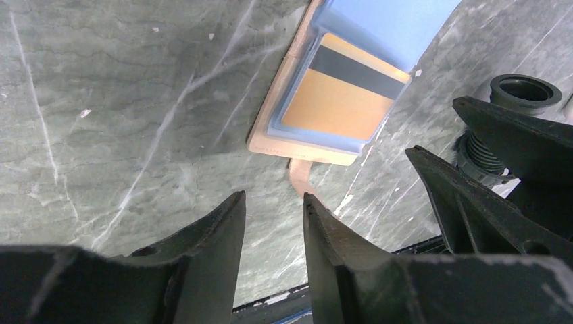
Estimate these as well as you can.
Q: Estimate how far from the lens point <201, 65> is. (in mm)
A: Approximately 135 millimetres.
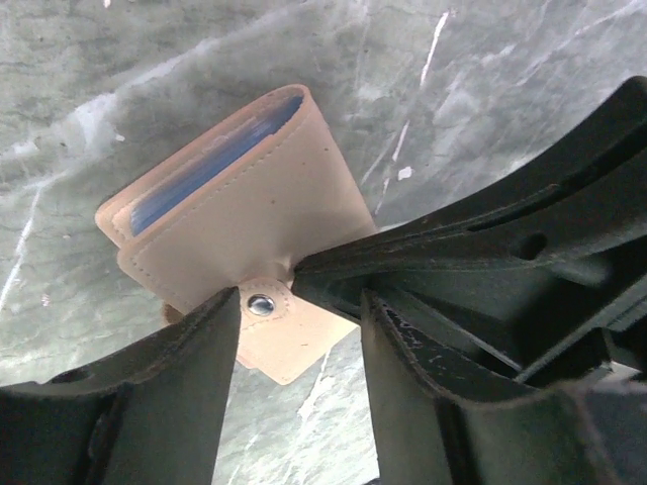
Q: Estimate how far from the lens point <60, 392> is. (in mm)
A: Approximately 61 millimetres.
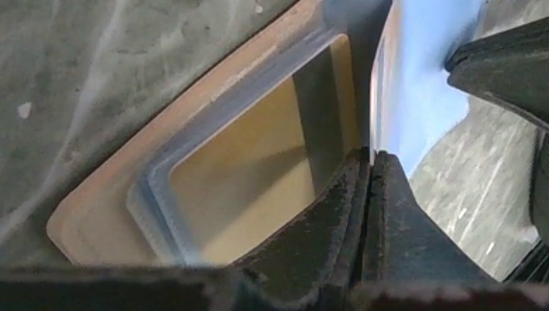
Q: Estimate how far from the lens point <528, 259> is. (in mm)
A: Approximately 566 millimetres.
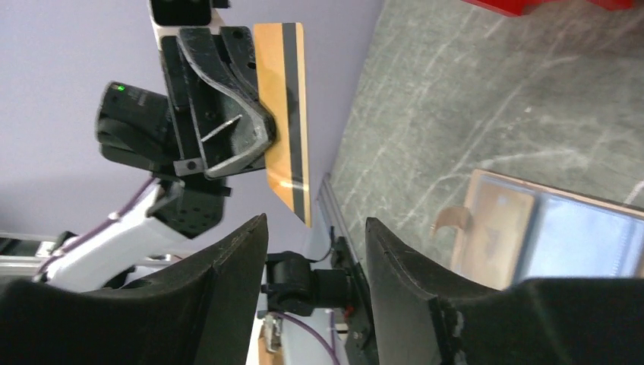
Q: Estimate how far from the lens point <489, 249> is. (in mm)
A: Approximately 283 millimetres.
